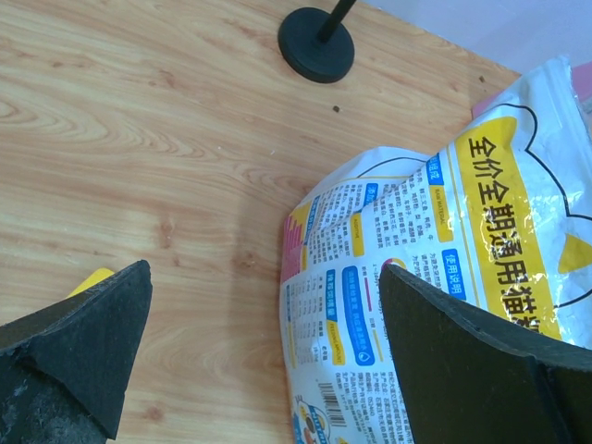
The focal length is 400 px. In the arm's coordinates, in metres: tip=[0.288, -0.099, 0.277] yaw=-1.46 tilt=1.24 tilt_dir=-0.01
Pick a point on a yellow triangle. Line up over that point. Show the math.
Yellow triangle: at (579, 254)
Where the gripper would land: (172, 327)
Gap right in the picture: about 0.191 m
Gap up in the picture: about 0.026 m
Picture right, in the arm's axes = (cos(yaw), sin(yaw)) = (cos(-1.46), sin(-1.46)) = (0.111, -0.994)
Picture up, in the arm's axes = (-sin(yaw), cos(yaw)) = (0.994, 0.111)
Move = gap right * picture right + gap up * picture up = 0.191 * (0.111, -0.994) + 0.026 * (0.994, 0.111) = (0.047, -0.187) m
New position = tip + move = (0.288, -0.099) + (0.047, -0.187) = (0.335, -0.286) m
Length of the move = sqrt(0.047^2 + (-0.187)^2) = 0.193 m
Lined up already (within 0.02 m)? 0.193 >= 0.02, so no
